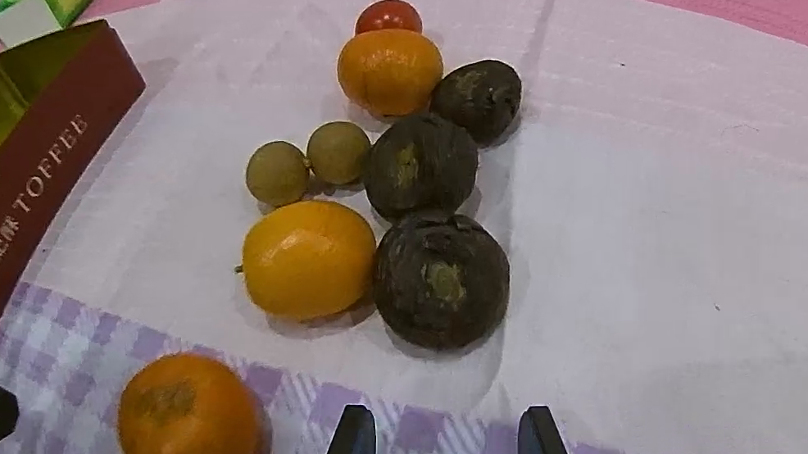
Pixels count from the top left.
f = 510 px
- Would getting the red tomato near (391, 13) to the dark wrinkled fruit near (441, 272) involve moving it closer to the camera or farther from the camera?
- closer
- i want the dark wrinkled fruit near (441, 272) where the brown round fruit near (336, 147) is. how far left/right, up/down and forward/back in camera terms?
- left: 37 millimeters, then up: 45 millimeters, then forward: 33 millimeters
- Does the dark wrinkled fruit near (441, 272) span less than 50 millimeters in width? Yes or no?
- yes
- Taking the brown round fruit near (336, 147) as the starting point, is the red tomato near (391, 13) up or down in the frame?
- up
